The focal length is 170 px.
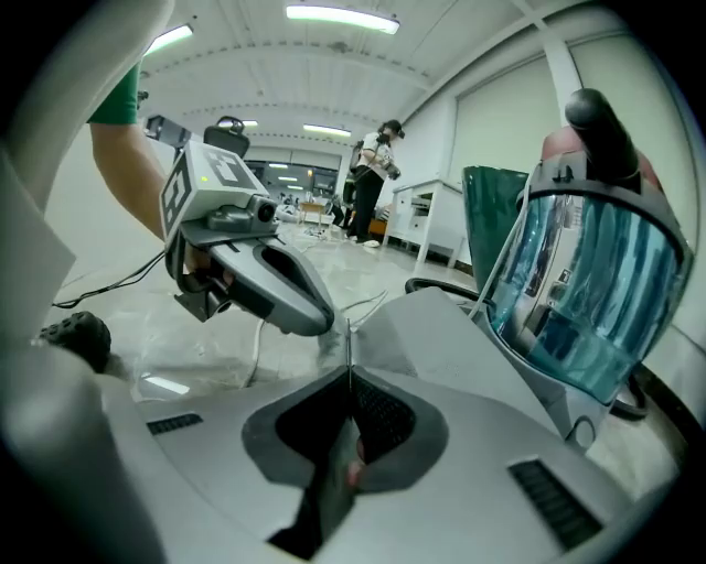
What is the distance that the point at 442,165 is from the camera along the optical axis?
1.802 meters

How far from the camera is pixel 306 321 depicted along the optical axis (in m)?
0.106

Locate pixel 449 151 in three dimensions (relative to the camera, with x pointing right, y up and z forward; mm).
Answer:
(1350, 1815, 1727)

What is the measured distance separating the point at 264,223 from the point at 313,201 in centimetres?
319.6

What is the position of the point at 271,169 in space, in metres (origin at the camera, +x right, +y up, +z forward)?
(-2.622, 3.806, 4.581)

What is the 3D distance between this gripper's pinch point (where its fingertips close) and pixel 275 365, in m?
0.157

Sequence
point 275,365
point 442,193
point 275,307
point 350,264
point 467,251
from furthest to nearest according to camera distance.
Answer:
point 467,251, point 442,193, point 350,264, point 275,365, point 275,307

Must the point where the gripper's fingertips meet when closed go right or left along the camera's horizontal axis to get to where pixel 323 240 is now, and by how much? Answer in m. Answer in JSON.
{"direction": "left", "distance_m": 0.248}

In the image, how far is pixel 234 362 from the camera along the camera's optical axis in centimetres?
19.1

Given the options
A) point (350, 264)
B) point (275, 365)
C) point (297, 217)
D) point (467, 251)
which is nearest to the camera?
point (275, 365)

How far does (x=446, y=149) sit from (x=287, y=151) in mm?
5171

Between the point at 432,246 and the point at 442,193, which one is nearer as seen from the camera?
the point at 442,193

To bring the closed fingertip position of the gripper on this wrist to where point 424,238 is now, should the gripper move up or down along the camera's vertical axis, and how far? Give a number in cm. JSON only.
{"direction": "up", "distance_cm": 46.5}

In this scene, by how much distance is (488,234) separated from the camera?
60.7 centimetres

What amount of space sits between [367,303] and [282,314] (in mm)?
353

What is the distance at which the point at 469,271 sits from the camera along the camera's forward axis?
4.648 feet

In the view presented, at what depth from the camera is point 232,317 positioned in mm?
272

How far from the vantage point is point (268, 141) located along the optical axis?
167.48 inches

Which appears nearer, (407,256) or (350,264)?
(350,264)

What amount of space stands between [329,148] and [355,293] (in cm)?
616.8

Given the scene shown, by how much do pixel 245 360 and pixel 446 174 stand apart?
270.7 centimetres

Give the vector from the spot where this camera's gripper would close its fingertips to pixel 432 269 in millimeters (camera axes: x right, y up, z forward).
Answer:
(648, 164, 1115)

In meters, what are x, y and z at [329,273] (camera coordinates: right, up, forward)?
(-0.082, 0.037, 0.622)

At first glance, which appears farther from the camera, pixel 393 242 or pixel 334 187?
pixel 334 187

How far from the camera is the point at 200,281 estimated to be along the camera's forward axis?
0.107 metres

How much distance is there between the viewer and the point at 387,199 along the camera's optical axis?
3482mm

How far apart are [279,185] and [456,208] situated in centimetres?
546.5
